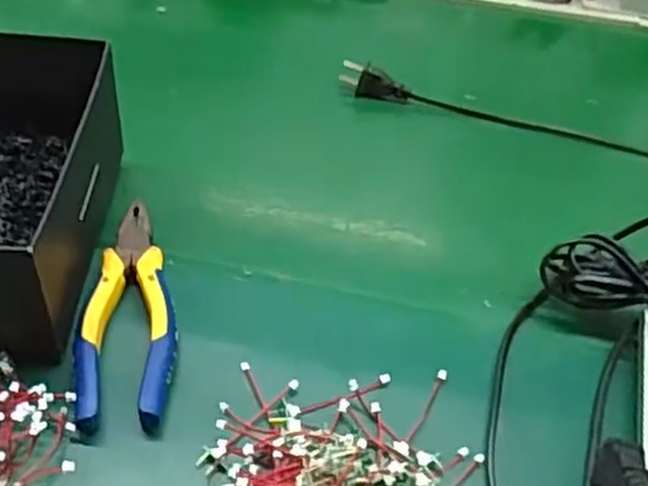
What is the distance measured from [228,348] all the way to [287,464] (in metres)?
0.087

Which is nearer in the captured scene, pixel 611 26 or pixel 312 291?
pixel 312 291

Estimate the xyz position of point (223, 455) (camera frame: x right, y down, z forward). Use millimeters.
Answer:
(-51, 107, 385)

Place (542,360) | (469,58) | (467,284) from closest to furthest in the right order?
(542,360) → (467,284) → (469,58)

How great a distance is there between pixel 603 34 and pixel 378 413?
51.9 cm

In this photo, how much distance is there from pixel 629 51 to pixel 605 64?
0.077 feet

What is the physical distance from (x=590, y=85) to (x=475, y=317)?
41.1 centimetres

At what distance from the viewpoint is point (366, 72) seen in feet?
2.030

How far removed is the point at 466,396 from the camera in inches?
16.61

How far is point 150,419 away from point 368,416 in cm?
11.3

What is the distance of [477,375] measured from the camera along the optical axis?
43.1 centimetres

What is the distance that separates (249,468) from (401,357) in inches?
4.33

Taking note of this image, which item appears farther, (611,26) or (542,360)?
(611,26)

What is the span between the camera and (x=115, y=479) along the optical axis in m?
0.372

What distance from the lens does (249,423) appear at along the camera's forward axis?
397 mm

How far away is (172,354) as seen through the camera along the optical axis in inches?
16.26

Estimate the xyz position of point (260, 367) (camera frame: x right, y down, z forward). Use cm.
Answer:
(-3.6, 6.9, 42.7)

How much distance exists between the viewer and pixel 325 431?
393mm

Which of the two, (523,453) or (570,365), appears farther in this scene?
(570,365)

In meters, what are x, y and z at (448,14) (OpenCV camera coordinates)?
(0.130, -0.239, 0.832)

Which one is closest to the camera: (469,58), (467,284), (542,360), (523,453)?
(523,453)

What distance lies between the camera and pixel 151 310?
1.401 feet

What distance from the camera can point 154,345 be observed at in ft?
1.347
